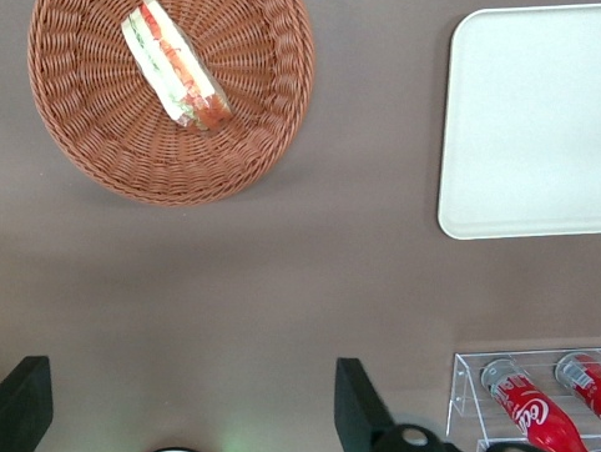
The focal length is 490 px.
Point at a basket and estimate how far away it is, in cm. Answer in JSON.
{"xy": [80, 140], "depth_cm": 53.2}
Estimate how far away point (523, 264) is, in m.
0.616
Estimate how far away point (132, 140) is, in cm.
55.9
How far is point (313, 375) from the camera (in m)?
0.665
